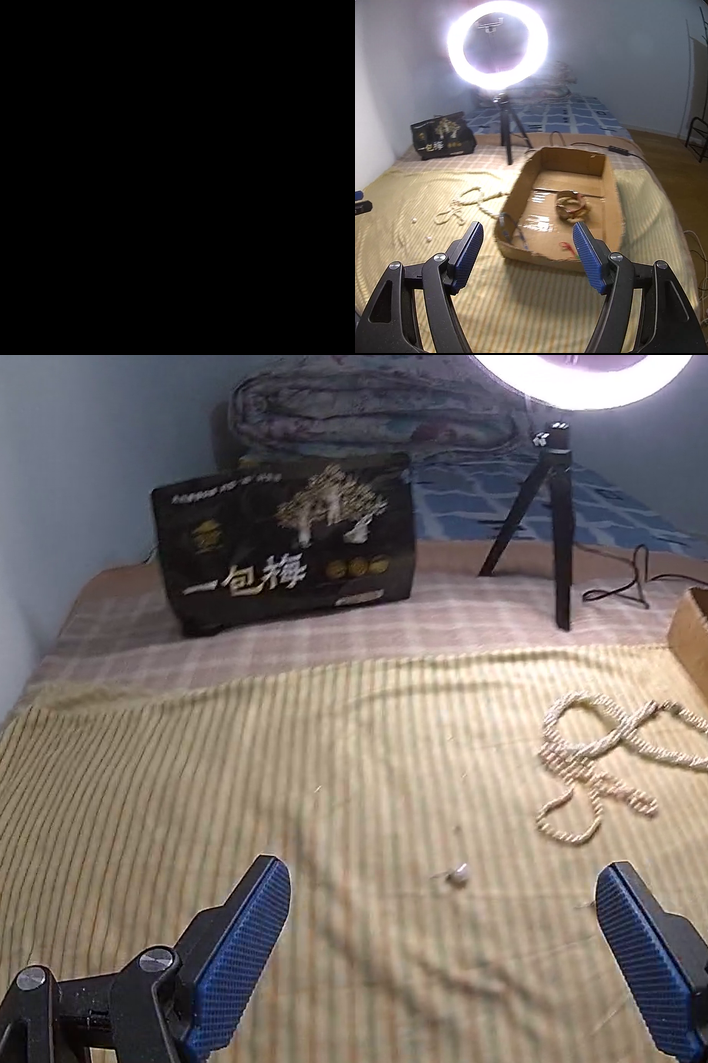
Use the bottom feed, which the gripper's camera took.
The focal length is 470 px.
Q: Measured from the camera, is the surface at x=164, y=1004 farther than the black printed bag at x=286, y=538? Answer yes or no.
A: no
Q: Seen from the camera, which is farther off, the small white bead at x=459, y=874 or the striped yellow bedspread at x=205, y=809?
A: the striped yellow bedspread
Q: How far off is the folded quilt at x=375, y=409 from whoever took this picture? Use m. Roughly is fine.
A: roughly 0.96 meters
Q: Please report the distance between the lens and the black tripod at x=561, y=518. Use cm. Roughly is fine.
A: roughly 39 centimeters
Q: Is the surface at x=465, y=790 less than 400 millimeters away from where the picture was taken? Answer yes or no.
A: yes
